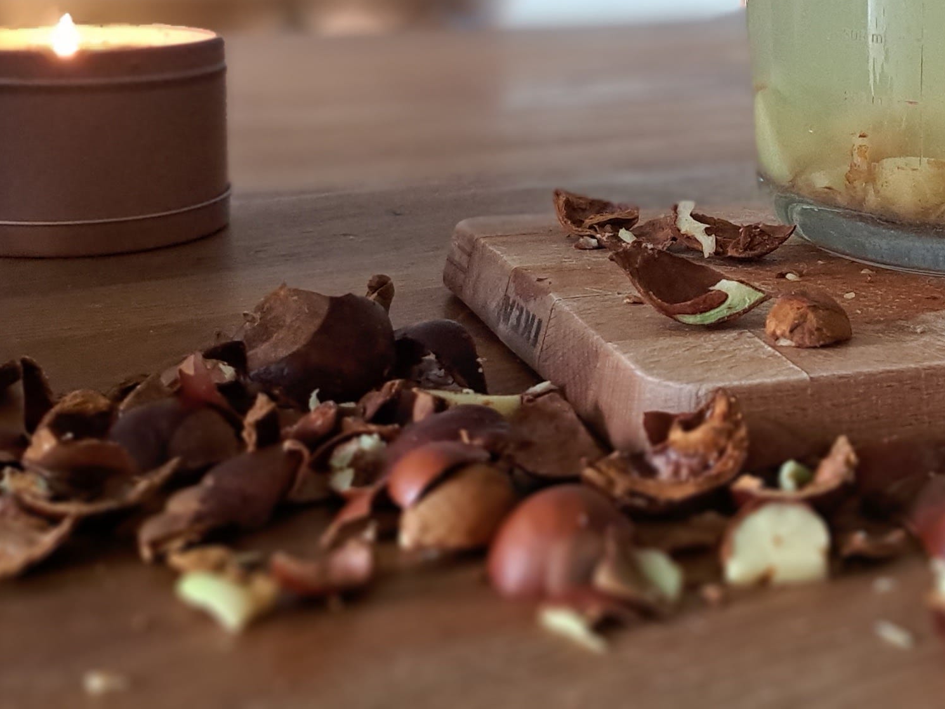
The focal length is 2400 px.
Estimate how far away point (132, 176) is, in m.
0.518
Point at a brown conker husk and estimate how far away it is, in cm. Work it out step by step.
Pixel: (317, 347)
Edge pixels: (244, 347), (391, 347)
Size in pixels = 391 - 244 = 147 px
Physical size ≈ 2.6 cm
Distance = focal length * physical size / size in pixels = 2400 * 2.6 / 147 = 42.4 cm
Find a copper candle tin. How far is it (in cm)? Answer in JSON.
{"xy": [71, 139], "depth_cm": 51.4}
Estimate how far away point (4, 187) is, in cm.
51.1
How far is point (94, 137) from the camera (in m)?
0.516
